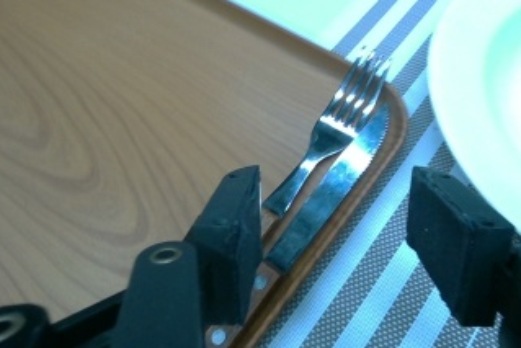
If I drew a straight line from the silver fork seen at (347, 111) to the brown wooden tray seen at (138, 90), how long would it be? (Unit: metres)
I get 0.132 meters.
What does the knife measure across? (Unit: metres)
Approximately 0.014 meters.
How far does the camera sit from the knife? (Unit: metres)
I'd estimate 0.184 meters.
